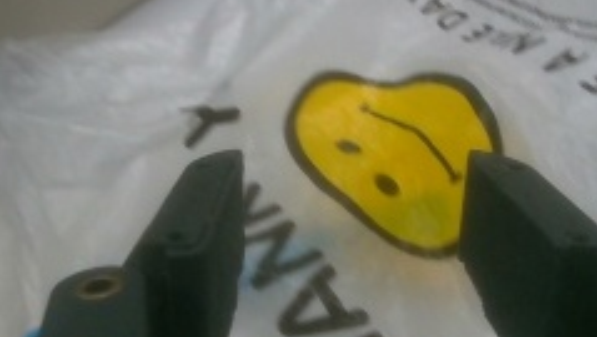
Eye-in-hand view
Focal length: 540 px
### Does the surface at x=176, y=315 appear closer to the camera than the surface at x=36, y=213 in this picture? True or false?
true

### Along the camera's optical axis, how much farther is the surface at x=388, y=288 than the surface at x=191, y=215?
5.6 inches

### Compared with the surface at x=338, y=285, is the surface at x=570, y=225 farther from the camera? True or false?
false

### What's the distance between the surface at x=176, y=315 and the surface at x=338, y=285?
6.3 inches

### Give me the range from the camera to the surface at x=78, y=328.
2.4 inches

